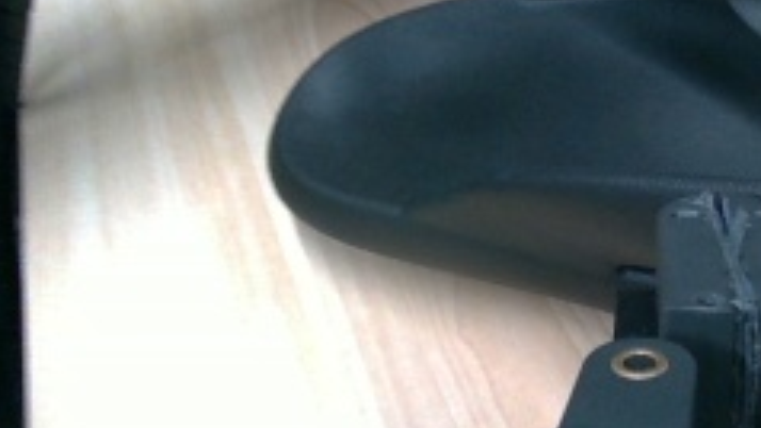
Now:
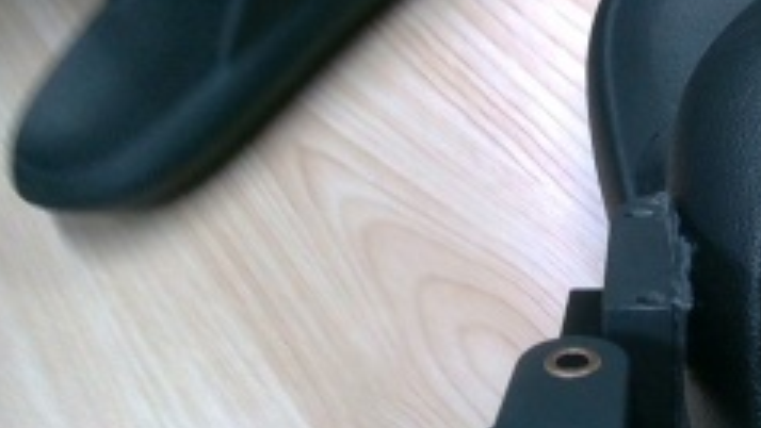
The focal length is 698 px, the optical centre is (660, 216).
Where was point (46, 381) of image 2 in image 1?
out of view
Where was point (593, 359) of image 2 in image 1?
on the gripper
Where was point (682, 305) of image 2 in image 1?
on the gripper
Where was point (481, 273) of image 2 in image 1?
out of view
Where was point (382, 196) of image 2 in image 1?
out of view
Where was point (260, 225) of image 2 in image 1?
out of view
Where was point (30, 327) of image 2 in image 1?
out of view
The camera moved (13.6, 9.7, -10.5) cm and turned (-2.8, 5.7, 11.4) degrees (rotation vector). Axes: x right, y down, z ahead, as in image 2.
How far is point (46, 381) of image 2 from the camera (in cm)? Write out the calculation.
Same point in image 1: out of view, so can't triangulate
Depth by eye ≈ 21.4 cm
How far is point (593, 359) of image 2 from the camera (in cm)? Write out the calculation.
Same point in image 1: it moves with the camera, so can't triangulate
Depth by eye ≈ 7.1 cm
